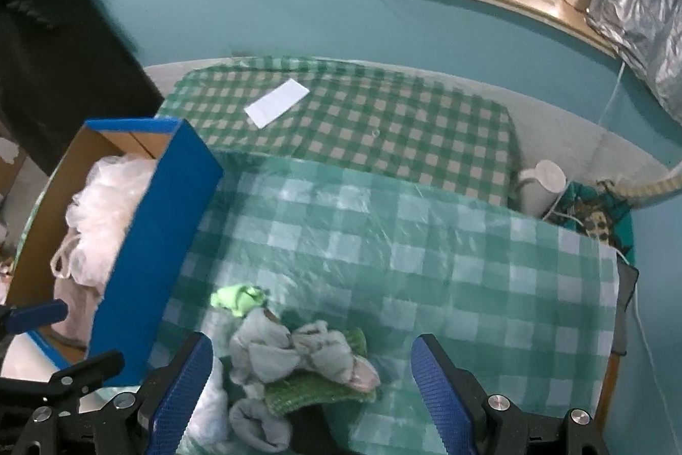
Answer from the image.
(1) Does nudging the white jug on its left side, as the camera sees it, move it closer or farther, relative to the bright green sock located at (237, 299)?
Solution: Farther.
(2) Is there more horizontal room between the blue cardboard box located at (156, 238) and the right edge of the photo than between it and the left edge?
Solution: Yes.
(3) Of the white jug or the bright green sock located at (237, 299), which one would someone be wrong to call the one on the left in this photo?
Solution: The white jug.
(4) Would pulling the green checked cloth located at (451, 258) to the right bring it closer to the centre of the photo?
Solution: No.
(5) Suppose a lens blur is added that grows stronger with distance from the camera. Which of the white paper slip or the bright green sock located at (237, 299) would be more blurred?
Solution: The white paper slip.
